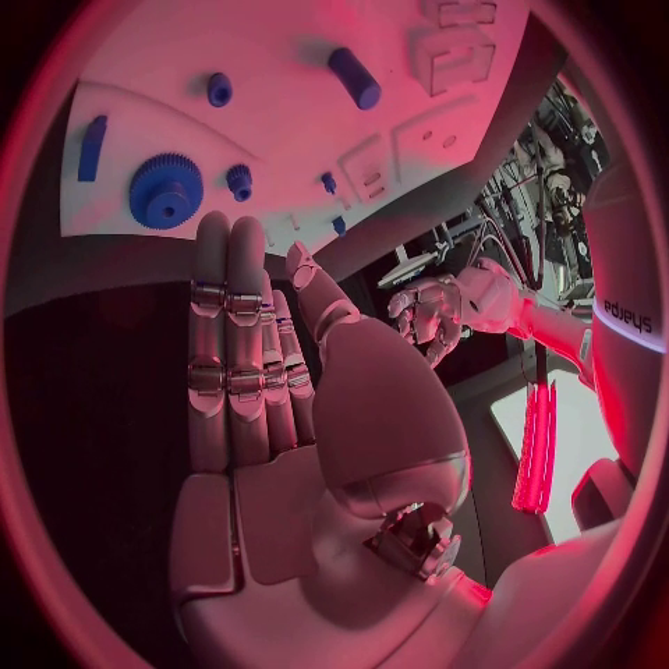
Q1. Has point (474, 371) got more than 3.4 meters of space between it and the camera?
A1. No

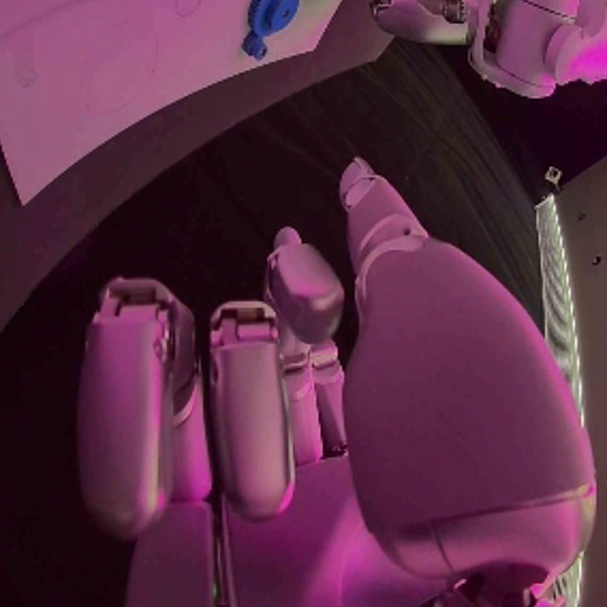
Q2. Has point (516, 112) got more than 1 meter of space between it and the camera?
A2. Yes

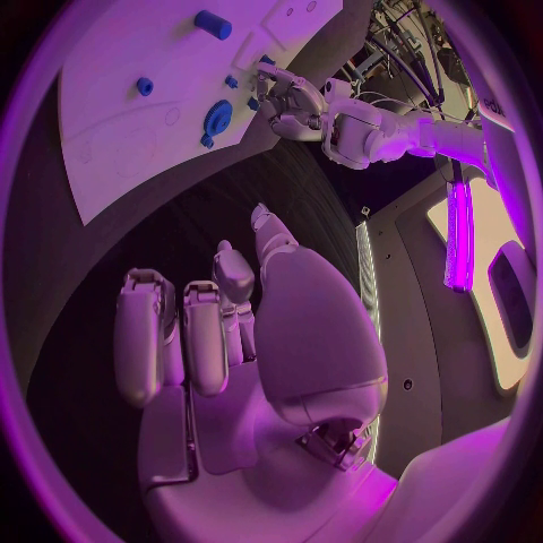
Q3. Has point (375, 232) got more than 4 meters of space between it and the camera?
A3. No

